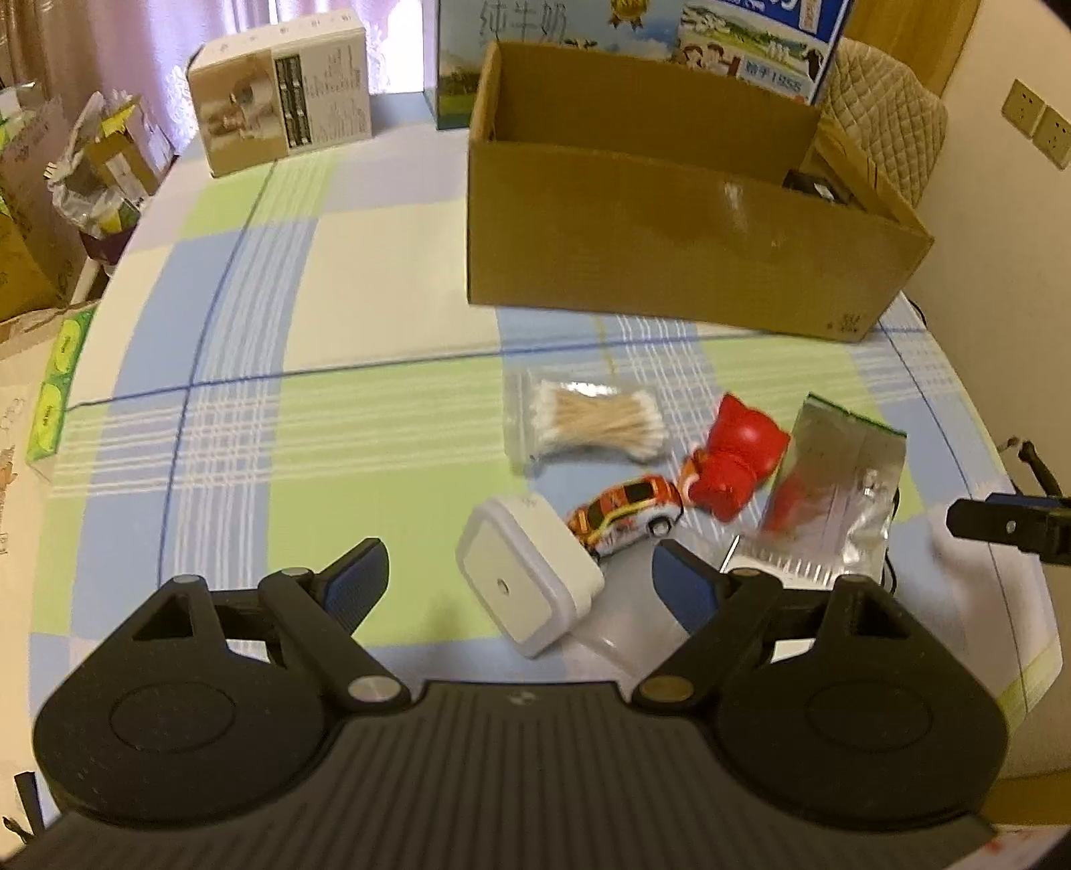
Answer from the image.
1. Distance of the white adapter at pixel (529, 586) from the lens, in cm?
18.9 cm
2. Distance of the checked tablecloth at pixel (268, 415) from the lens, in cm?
27.7 cm
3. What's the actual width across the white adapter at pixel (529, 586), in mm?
63 mm
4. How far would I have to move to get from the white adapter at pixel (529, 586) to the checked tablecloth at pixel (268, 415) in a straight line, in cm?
19.3 cm
